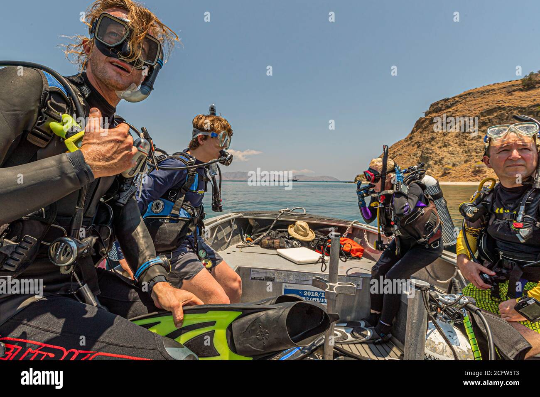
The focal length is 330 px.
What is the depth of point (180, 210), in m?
1.307
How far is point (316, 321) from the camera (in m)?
0.793
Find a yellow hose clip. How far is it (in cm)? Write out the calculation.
Pixel: (69, 131)
Edges: (55, 121), (80, 147)
Apparent span = sqrt((80 - 55)**2 + (147 - 121)**2) = 36 px
True span ~ 7.7 cm
Distance from the camera = focal length * true span / apparent span = 330 * 7.7 / 36 = 70.6 cm
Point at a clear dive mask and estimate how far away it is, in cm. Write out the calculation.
Pixel: (218, 135)
Edges: (193, 130), (230, 141)
Apparent span = sqrt((230 - 193)**2 + (141 - 130)**2) = 39 px
True span ~ 17.1 cm
Distance from the camera = focal length * true span / apparent span = 330 * 17.1 / 39 = 144.7 cm
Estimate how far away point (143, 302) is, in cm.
90.2
